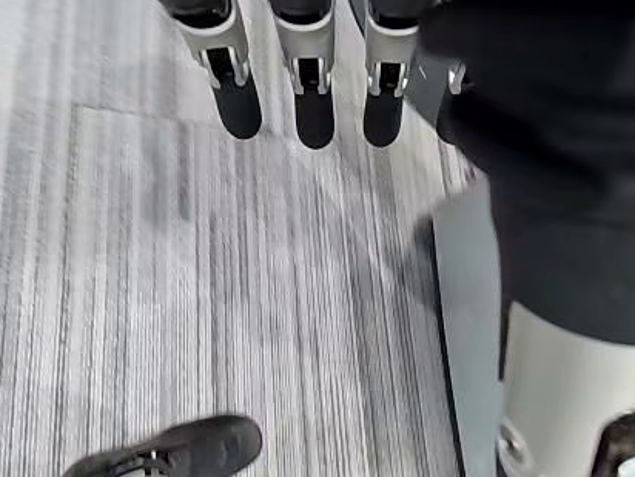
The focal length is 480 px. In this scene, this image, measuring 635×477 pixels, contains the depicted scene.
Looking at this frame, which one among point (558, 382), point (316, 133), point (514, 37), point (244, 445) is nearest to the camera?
point (514, 37)

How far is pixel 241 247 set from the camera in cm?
60.1

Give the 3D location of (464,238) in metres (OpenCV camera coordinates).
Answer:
(0.212, 0.000, 0.676)

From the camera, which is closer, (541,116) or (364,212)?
(541,116)

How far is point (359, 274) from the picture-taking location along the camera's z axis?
2.114 feet

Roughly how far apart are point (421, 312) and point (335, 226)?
0.560 ft

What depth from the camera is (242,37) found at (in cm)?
14.5

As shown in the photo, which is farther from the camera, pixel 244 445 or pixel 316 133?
pixel 244 445

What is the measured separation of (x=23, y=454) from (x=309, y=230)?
1.205ft

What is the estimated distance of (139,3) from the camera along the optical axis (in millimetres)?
652

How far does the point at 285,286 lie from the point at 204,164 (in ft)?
0.59

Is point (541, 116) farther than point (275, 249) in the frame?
No

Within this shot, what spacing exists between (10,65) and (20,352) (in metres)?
0.31

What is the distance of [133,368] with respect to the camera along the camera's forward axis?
0.53m

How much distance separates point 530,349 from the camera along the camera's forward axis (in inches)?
3.34

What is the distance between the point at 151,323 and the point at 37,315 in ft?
0.34

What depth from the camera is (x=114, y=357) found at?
526 millimetres

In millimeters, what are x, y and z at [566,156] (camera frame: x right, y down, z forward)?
(34, -11, 63)

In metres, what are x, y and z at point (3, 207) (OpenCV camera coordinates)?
(-0.316, -0.031, 0.538)

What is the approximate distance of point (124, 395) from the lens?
1.701 feet

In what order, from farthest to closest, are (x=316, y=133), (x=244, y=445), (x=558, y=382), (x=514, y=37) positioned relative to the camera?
1. (x=244, y=445)
2. (x=316, y=133)
3. (x=558, y=382)
4. (x=514, y=37)

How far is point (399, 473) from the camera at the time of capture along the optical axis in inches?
23.02

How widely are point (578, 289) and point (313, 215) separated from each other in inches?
22.71
